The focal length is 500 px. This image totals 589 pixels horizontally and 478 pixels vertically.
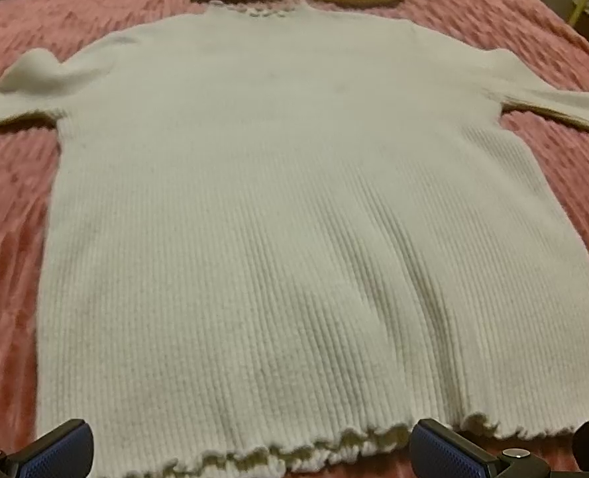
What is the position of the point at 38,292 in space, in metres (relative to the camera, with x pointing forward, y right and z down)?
(0.256, -0.146, 0.028)

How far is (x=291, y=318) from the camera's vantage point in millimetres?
264

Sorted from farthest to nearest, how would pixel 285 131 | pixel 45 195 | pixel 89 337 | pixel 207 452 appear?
pixel 285 131 > pixel 45 195 > pixel 89 337 > pixel 207 452

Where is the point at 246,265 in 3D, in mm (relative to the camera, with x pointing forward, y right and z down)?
(285, -28, 15)

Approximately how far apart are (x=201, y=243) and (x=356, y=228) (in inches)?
3.83

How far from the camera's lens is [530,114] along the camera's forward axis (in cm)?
46.1

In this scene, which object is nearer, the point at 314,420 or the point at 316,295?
the point at 314,420

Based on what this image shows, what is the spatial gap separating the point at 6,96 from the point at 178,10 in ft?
0.868

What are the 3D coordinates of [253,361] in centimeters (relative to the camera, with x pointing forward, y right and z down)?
(24.8, -2.1, 6.3)

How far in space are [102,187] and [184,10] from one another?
39.9 cm

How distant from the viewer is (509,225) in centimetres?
33.1

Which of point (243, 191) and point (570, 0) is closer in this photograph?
point (243, 191)

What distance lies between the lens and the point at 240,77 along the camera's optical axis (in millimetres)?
456

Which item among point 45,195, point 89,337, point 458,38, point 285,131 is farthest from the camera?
point 458,38

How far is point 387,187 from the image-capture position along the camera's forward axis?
0.348m

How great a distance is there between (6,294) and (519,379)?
318 millimetres

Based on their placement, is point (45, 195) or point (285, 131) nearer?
point (45, 195)

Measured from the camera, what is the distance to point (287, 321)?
26.3 centimetres

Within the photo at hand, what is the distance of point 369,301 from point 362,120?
0.191 meters

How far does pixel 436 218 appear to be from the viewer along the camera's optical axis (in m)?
0.331

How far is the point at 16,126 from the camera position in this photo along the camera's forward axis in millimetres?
409

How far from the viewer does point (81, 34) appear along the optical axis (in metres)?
0.569

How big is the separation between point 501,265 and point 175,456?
0.231 metres
